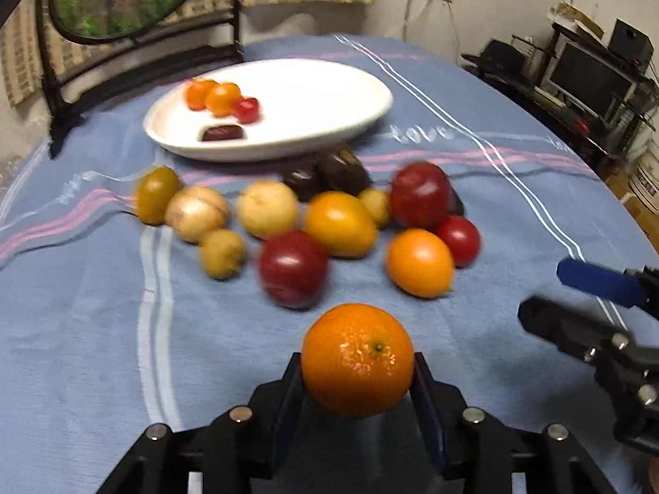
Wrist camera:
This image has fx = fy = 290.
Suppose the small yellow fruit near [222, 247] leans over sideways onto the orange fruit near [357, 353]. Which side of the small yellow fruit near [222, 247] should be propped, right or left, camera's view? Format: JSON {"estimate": "right"}
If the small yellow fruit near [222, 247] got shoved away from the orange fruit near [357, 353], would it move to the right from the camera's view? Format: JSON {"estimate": "no"}
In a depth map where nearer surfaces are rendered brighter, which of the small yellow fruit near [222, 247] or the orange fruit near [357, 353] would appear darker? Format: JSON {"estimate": "the small yellow fruit"}
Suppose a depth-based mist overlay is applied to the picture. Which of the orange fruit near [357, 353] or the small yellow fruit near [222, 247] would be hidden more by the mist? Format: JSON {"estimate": "the small yellow fruit"}
